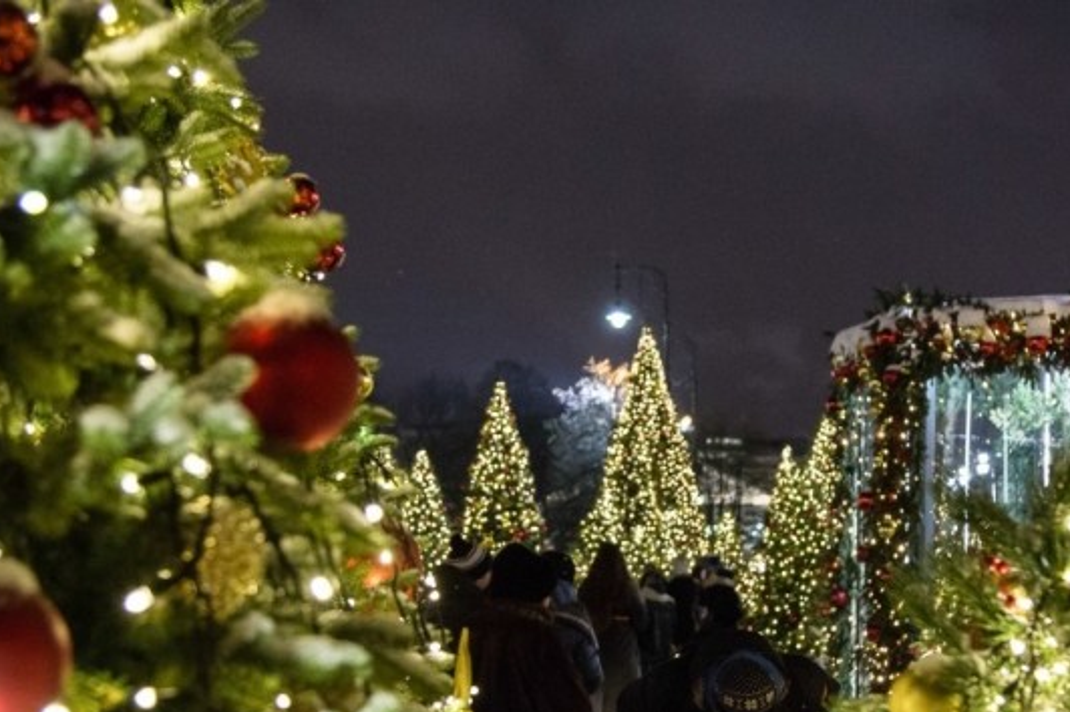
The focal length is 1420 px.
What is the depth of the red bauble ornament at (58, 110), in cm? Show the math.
Edge pixels: (15, 101), (99, 110)
Actual size ≈ 12.2 cm
Size in pixels = √((99 − 15)² + (110 − 101)²) = 84 px
Distance = focal length × actual size ÷ size in pixels = 1420 × 12.2 ÷ 84 = 206.2 cm
